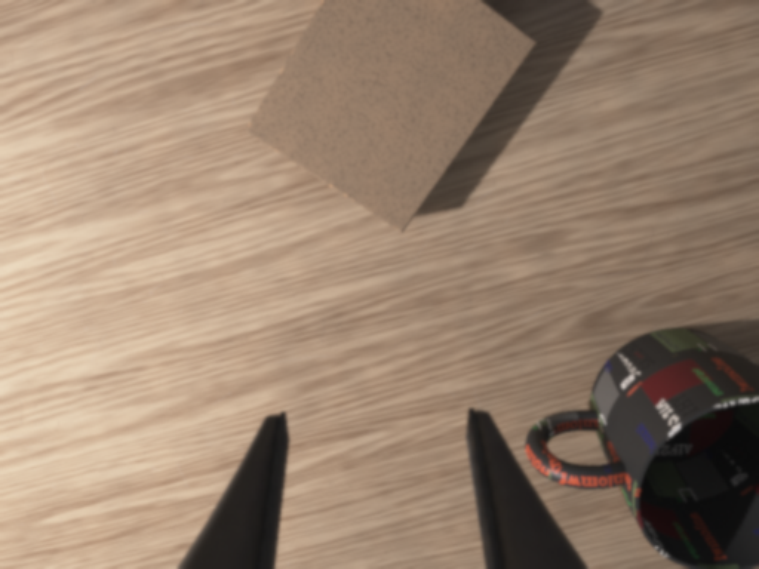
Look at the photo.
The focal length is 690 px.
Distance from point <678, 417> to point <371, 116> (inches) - 6.5 inches
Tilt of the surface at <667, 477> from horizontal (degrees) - 84°
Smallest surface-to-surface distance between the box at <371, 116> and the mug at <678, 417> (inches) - 4.2 inches
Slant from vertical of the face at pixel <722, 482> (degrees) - 4°
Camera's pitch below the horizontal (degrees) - 69°
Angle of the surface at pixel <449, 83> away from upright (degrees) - 90°
